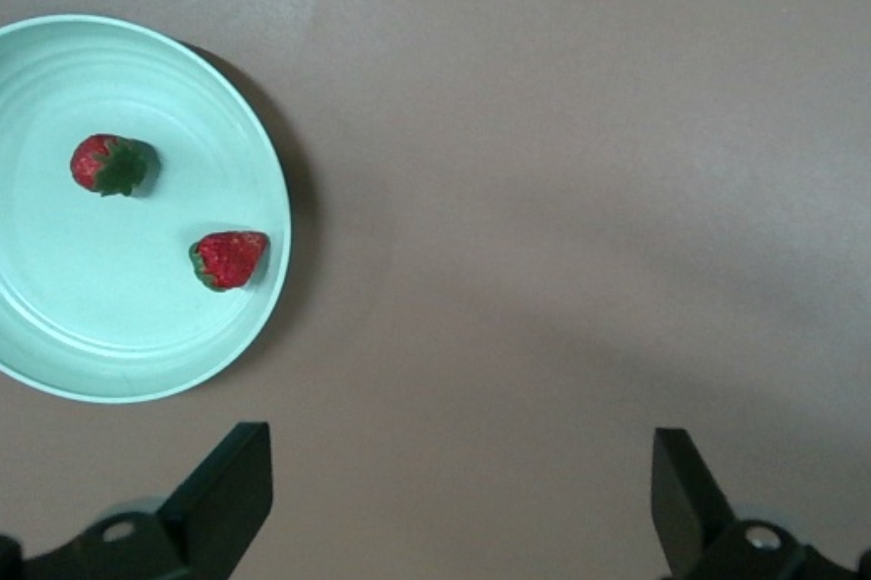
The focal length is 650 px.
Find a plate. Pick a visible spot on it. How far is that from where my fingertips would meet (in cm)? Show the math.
Where the fingertips would meet: at (462, 464), depth ≈ 16.4 cm
Plate: at (87, 305), depth ≈ 35.2 cm
Forward = object depth - fingertip depth = 35.2 - 16.4 = 18.8 cm
Right of the fingertips ≈ -21.7 cm
Down from the fingertips ≈ -1.5 cm
Distance = √(forward² + right² + down²) = √(18.8² + (-21.7)² + (-1.5)²) = 28.8 cm
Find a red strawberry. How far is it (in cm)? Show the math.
Location: (224, 258)
Opposite edges: (194, 264), (260, 257)
Size in pixels = √((260 - 194)² + (264 - 257)²) = 66 px
Actual size ≈ 3.1 cm
Distance = focal length · actual size / size in pixels = 650 · 3.1 / 66 = 30.5 cm
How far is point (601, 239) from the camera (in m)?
0.35
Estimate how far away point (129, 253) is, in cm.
34.7
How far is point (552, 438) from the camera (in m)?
0.37
